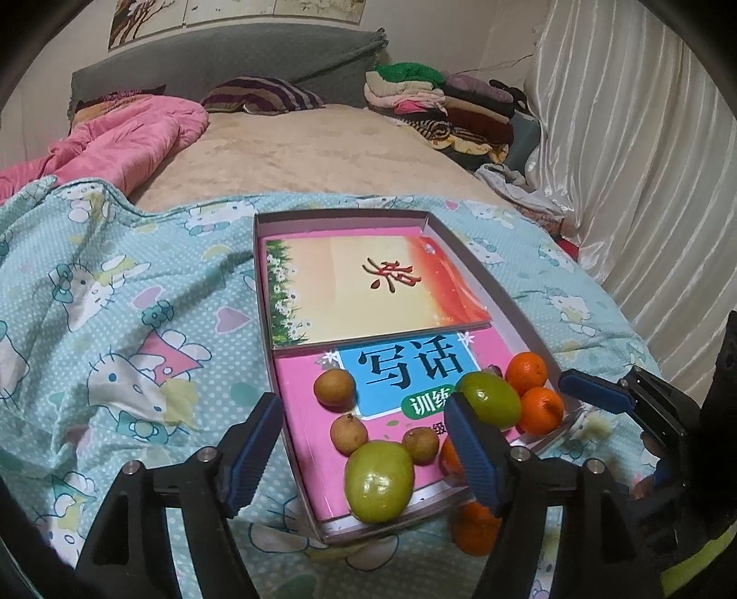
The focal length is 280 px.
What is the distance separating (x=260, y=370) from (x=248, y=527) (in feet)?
0.364

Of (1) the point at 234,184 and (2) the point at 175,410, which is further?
(1) the point at 234,184

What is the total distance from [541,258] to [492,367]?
295mm

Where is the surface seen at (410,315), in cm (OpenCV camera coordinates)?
(3.9, -0.6, 24.4)

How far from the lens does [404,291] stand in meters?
0.263

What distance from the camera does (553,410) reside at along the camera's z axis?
0.172 meters

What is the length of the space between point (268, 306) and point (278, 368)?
5.5 cm

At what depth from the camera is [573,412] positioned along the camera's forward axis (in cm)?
18.5

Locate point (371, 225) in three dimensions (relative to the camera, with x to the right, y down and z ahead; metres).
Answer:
(0.008, -0.119, 0.336)

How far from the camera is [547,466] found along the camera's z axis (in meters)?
0.066

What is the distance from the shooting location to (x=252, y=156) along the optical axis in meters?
0.502

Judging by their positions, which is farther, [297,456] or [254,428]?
[297,456]

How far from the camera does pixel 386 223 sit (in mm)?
342

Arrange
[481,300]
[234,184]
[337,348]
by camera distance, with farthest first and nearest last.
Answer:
[234,184] → [481,300] → [337,348]

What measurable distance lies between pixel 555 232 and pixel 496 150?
65.4 cm

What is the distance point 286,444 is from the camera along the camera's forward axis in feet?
0.450

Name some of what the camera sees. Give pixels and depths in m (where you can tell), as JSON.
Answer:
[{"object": "cartoon-print teal blanket", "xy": [115, 323]}, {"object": "striped pillow", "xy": [263, 95], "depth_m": 0.918}, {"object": "green fruit", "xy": [379, 482], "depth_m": 0.125}, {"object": "shallow box", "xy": [259, 277], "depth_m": 0.221}, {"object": "white curtain", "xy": [622, 161]}]

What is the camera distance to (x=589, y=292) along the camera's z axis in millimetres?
367
